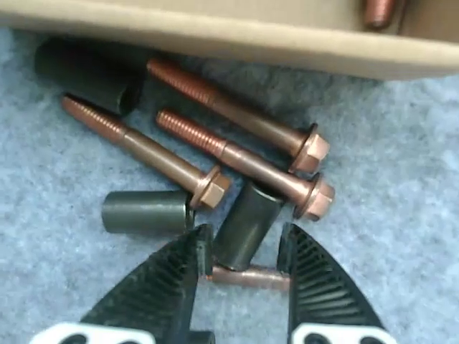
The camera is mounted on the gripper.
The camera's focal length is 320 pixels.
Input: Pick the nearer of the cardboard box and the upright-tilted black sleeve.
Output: The cardboard box.
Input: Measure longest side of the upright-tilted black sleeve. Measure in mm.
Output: Approximately 36 mm.
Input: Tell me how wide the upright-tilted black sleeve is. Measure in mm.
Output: Approximately 17 mm.
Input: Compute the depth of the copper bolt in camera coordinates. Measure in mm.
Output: Approximately 134 mm.
